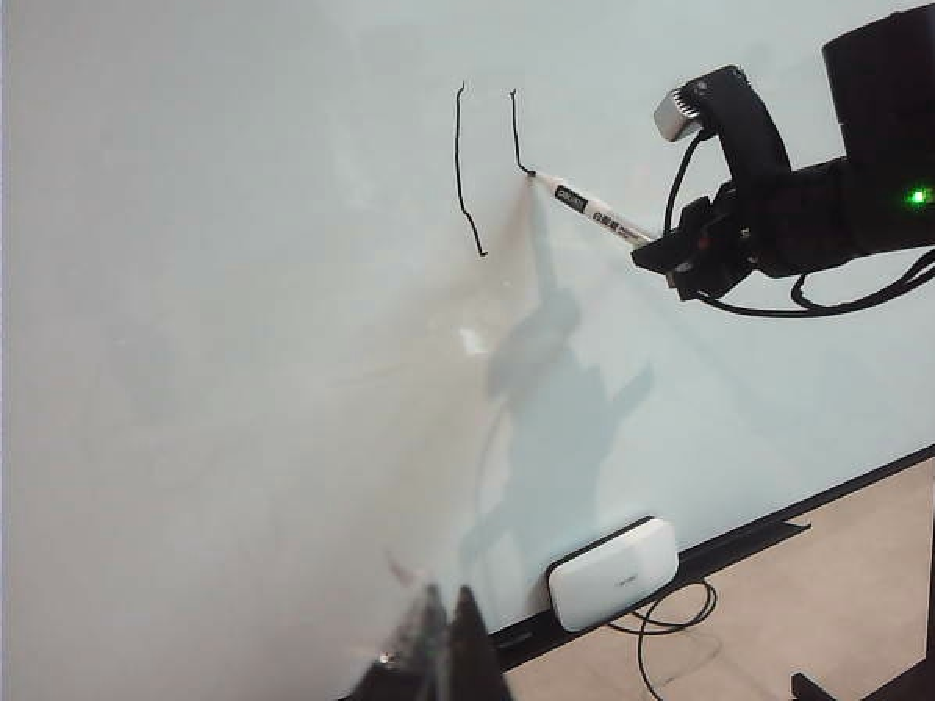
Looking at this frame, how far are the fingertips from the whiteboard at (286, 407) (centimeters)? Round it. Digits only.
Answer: 44
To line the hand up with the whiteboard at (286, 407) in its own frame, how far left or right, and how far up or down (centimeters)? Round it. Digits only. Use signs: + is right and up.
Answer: -15, -21
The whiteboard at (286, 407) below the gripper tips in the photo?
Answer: no
